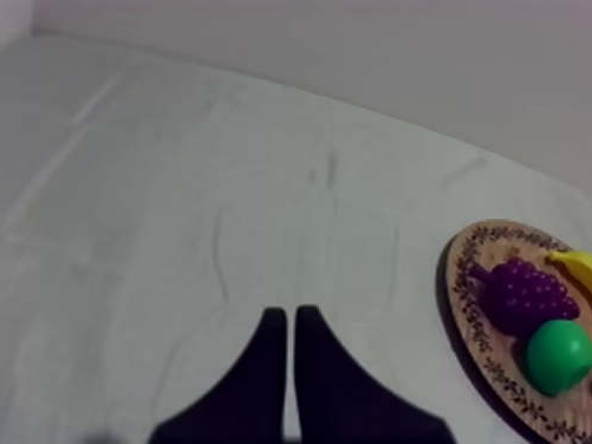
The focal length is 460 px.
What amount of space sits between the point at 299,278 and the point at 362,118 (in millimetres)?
338

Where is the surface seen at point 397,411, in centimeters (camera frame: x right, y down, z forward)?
(1.7, 3.1, 6.9)

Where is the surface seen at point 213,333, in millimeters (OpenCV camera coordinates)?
(-60, 81, 323)

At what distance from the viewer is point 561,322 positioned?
347mm

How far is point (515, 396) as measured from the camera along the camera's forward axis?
1.077 feet

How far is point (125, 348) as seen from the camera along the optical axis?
294mm

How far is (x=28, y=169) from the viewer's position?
0.390 m

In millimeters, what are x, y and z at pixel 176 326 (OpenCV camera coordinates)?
(-87, 76, 319)

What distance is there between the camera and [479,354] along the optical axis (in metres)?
0.354

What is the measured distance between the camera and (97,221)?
1.216 feet

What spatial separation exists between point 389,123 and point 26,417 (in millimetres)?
592

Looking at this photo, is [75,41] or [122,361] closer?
[122,361]

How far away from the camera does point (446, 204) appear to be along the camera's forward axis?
0.537 metres

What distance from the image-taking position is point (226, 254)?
1.264ft

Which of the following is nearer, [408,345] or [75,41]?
[408,345]

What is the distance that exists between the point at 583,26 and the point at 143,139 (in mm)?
643

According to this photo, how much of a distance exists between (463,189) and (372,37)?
0.252 m

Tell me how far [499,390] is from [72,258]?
1.189 ft

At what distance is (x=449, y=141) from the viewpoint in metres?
0.682

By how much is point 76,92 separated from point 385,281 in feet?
1.397

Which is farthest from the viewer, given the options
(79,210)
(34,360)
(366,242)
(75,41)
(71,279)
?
(75,41)

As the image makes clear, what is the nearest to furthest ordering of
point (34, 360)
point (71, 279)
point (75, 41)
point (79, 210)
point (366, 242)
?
point (34, 360) → point (71, 279) → point (79, 210) → point (366, 242) → point (75, 41)
